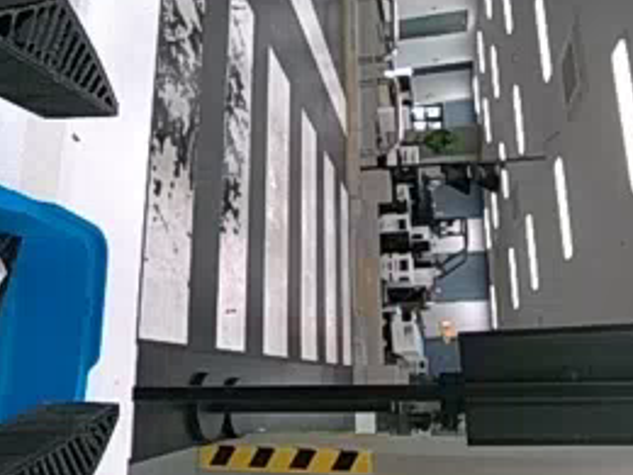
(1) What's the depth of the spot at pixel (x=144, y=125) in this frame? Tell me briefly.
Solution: The distance between the lens and the spot at pixel (x=144, y=125) is 0.690 metres.
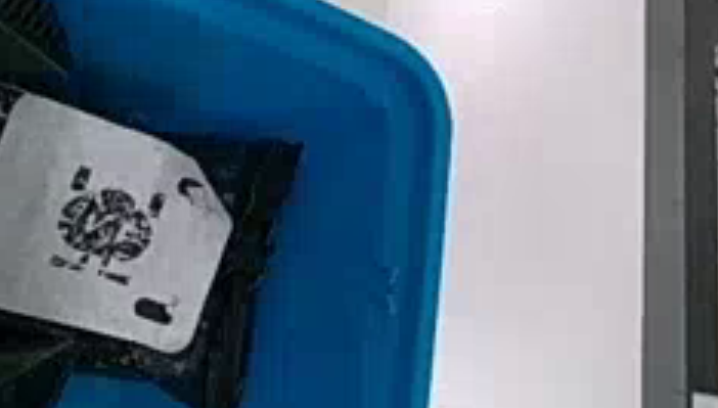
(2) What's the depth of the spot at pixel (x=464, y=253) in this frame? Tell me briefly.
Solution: The distance between the lens and the spot at pixel (x=464, y=253) is 0.282 metres.
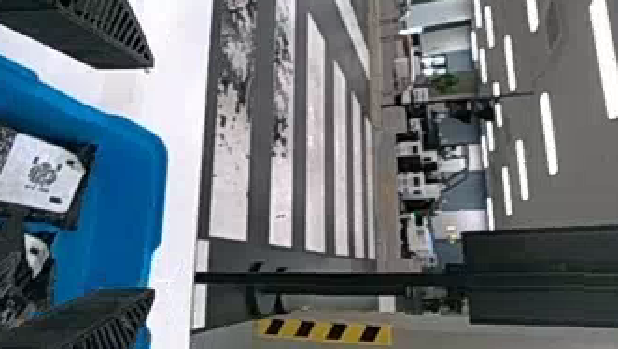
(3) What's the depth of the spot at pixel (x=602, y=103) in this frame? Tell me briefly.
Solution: The distance between the lens and the spot at pixel (x=602, y=103) is 3.891 metres.
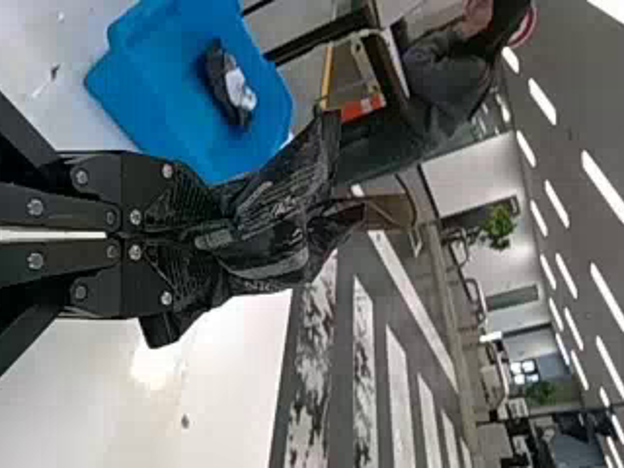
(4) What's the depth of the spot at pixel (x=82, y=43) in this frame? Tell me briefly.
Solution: The distance between the lens and the spot at pixel (x=82, y=43) is 0.414 metres.
